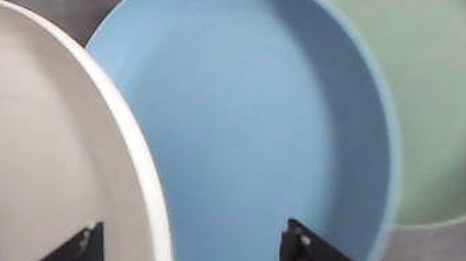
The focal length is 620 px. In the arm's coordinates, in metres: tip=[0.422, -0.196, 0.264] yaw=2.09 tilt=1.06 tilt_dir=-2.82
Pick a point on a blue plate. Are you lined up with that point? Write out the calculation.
Blue plate: pixel (249, 84)
Spot straight below the gripper: below the image
Error right in the image: about 0.075 m
Error up in the image: about 0.167 m
Image right, in the arm's axes = (cos(yaw), sin(yaw)) = (cos(2.09), sin(2.09)) = (-0.496, 0.868)
Image up, in the arm's axes = (-sin(yaw), cos(yaw)) = (-0.868, -0.496)
Move = error right * image right + error up * image up = 0.075 * (-0.496, 0.868) + 0.167 * (-0.868, -0.496) = (-0.182, -0.018) m
Target = tip + move = (0.422, -0.196) + (-0.182, -0.018) = (0.240, -0.214) m
Length of the move = sqrt((-0.182)^2 + (-0.018)^2) = 0.183 m
Lined up (within 0.02 m)? 0.183 >= 0.02, so no
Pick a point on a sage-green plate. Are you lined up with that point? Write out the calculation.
Sage-green plate: pixel (454, 29)
Spot straight below the gripper: below the image
Error right in the image: about 0.220 m
Error up in the image: about 0.244 m
Image right, in the arm's axes = (cos(yaw), sin(yaw)) = (cos(2.09), sin(2.09)) = (-0.496, 0.868)
Image up, in the arm's axes = (-sin(yaw), cos(yaw)) = (-0.868, -0.496)
Move = error right * image right + error up * image up = 0.220 * (-0.496, 0.868) + 0.244 * (-0.868, -0.496) = (-0.321, 0.070) m
Target = tip + move = (0.422, -0.196) + (-0.321, 0.070) = (0.101, -0.126) m
Length of the move = sqrt((-0.321)^2 + 0.070^2) = 0.329 m
Lined up (within 0.02 m)? 0.329 >= 0.02, so no
